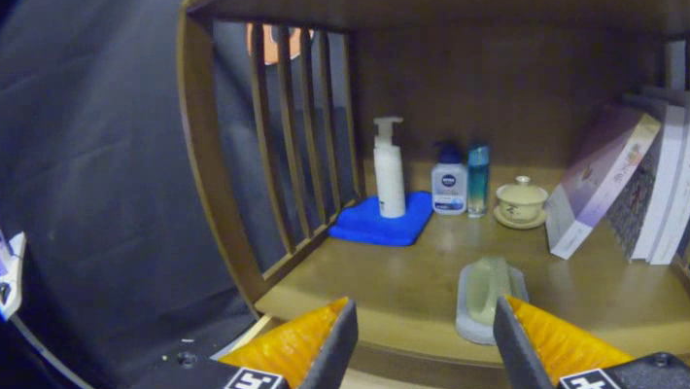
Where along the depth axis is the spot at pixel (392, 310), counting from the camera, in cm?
Its depth is about 32.3 cm.
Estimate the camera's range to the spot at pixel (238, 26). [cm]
The spot at pixel (238, 26) sits about 94.6 cm away.
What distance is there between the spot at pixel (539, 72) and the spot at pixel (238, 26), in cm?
roughly 103.7 cm
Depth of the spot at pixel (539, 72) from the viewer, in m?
0.372 m or so.
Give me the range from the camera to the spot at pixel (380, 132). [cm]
Looks like 47.8 cm.
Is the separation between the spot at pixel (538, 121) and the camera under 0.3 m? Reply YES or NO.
NO
